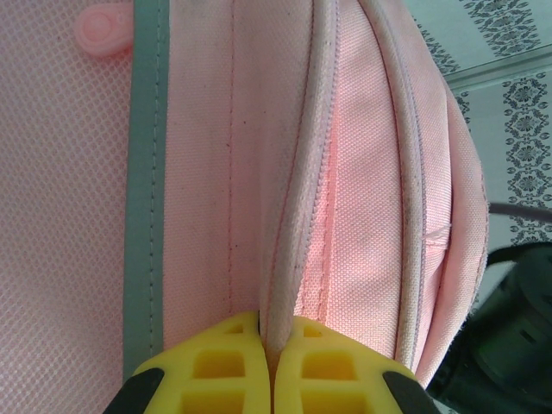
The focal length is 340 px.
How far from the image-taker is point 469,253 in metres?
0.131

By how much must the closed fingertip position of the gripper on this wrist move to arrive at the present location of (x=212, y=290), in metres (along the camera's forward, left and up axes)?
(0.011, 0.019, 0.009)

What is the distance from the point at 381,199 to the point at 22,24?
12.5cm

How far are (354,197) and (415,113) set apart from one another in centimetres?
3.8

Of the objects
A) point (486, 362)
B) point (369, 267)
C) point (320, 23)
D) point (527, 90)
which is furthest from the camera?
point (527, 90)

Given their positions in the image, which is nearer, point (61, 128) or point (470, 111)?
point (61, 128)

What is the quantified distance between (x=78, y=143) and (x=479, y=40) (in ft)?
2.357

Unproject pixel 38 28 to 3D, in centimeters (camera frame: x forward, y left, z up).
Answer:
(10.4, 7.2, 5.6)

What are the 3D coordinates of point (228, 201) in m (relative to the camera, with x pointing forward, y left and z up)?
(0.105, 0.013, 0.003)

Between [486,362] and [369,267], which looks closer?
[369,267]

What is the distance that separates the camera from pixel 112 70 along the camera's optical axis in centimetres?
10.7

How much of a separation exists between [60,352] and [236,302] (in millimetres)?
59

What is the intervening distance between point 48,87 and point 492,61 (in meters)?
0.824

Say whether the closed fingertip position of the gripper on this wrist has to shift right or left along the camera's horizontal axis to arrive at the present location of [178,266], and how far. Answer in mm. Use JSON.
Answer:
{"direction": "left", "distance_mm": 29}

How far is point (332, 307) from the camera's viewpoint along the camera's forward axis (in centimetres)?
10.3

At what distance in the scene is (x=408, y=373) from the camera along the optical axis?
63 mm

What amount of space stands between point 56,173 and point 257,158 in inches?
2.53

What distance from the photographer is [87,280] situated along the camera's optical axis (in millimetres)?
107

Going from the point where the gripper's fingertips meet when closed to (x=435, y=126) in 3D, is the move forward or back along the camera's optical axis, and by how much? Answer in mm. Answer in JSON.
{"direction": "forward", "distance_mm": 32}

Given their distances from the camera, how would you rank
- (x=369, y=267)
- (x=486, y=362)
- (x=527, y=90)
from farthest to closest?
(x=527, y=90)
(x=486, y=362)
(x=369, y=267)

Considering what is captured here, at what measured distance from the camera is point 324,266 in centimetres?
10.3

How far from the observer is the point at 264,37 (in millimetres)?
96

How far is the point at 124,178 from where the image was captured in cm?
10.7

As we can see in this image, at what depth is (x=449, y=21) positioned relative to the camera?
1.780 ft

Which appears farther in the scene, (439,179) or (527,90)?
(527,90)

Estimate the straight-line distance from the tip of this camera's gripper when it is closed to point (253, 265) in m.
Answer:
0.020

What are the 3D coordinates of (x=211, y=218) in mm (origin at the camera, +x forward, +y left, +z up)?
(105, 18, -3)
